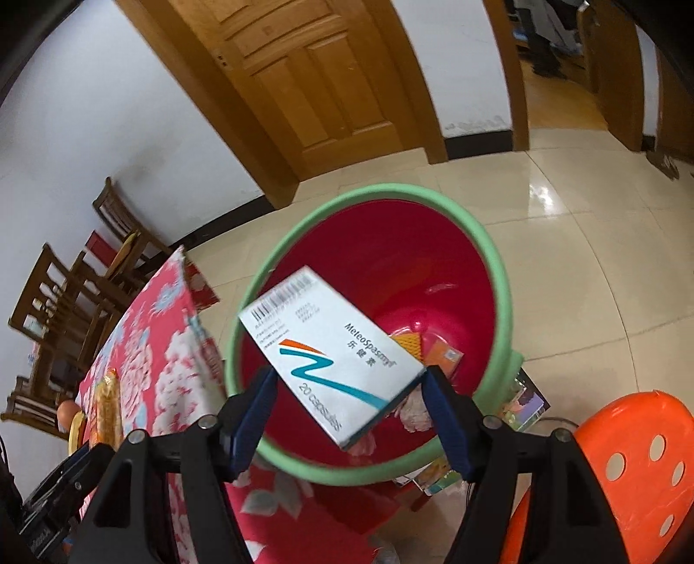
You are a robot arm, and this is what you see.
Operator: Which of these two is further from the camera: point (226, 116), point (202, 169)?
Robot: Point (202, 169)
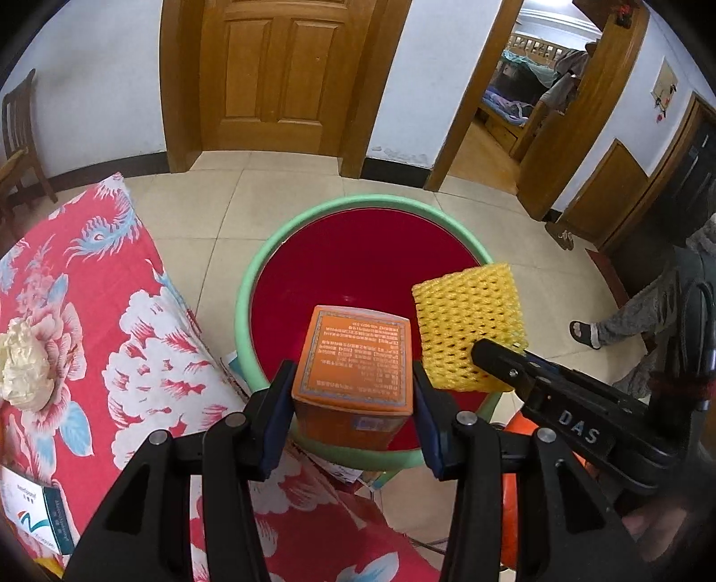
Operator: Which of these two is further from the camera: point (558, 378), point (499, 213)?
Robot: Point (499, 213)
